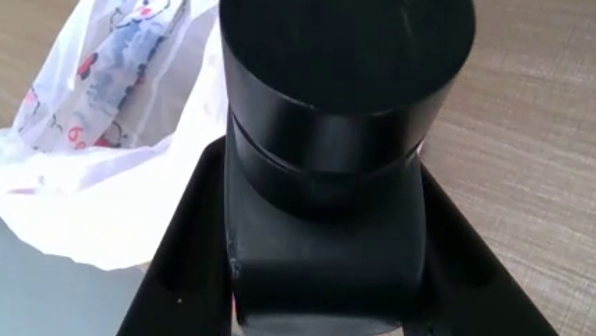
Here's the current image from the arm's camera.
* **sensor-to-spot at pixel x=536, y=250 distance:** 0.27 metres
* **viewer distance to the spot at pixel x=91, y=190:** 0.32 metres
* **the spot at pixel x=34, y=187 observed depth:** 0.33 metres
* **depth difference (the spot at pixel x=192, y=64 farther than the spot at pixel x=521, y=169):** 0.16 metres
* **range the spot at pixel x=471, y=191 to the spot at pixel x=192, y=64:** 0.29 metres
